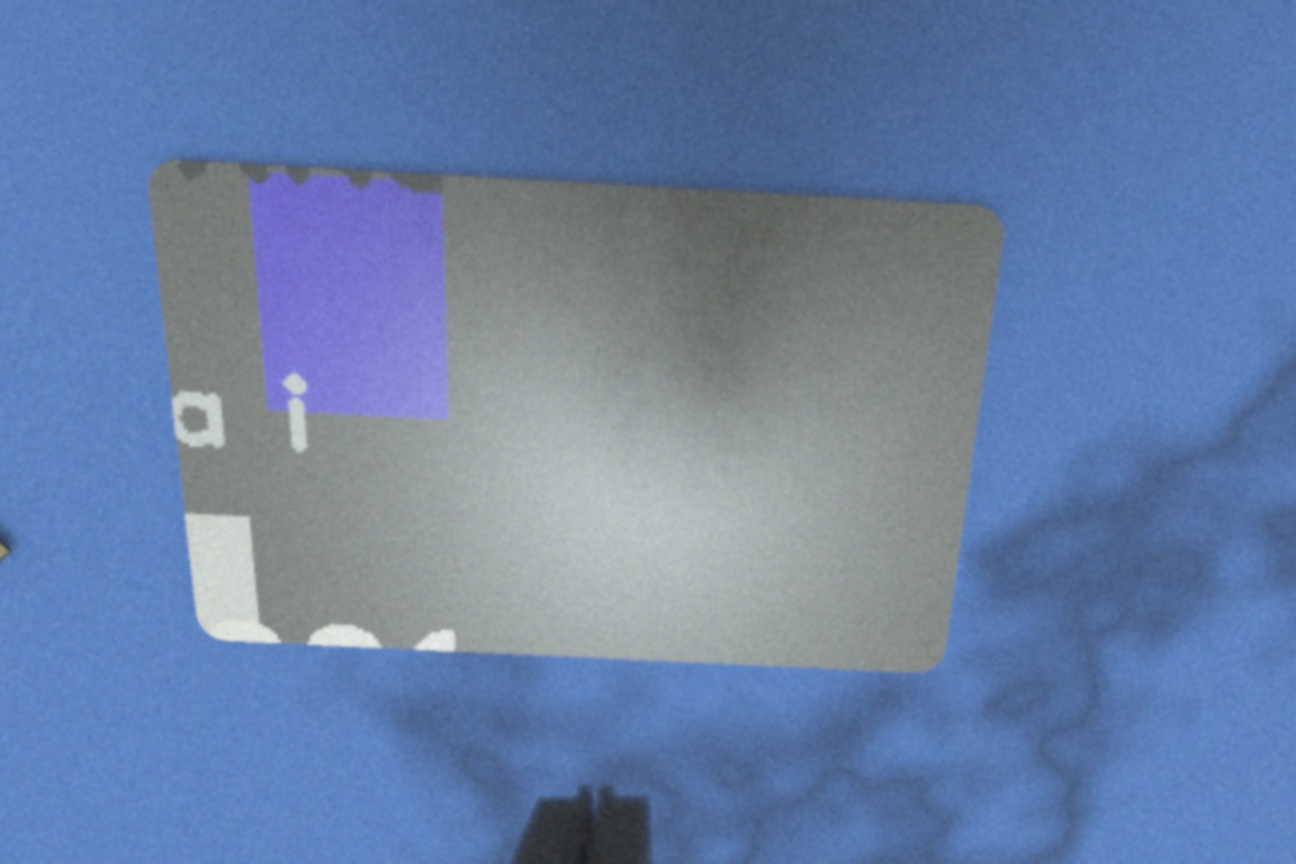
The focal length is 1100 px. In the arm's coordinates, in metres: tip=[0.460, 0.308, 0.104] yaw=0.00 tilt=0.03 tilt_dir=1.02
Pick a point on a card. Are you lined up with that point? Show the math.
Card: at (573, 413)
Where the gripper would land: (644, 556)
Gap right in the picture: about -0.007 m
Gap up in the picture: about 0.017 m
Picture right, in the arm's axes = (cos(yaw), sin(yaw)) = (cos(0.00), sin(0.00)) = (1.000, 0.000)
Picture up, in the arm's axes = (-sin(yaw), cos(yaw)) = (0.000, 1.000)
Move = gap right * picture right + gap up * picture up = -0.007 * (1.000, 0.000) + 0.017 * (0.000, 1.000) = (-0.007, 0.017) m
Target = tip + move = (0.460, 0.308) + (-0.007, 0.017) = (0.453, 0.325) m
Length of the move = sqrt((-0.007)^2 + 0.017^2) = 0.018 m
Lined up (within 0.02 m)? 0.018 < 0.02, so yes
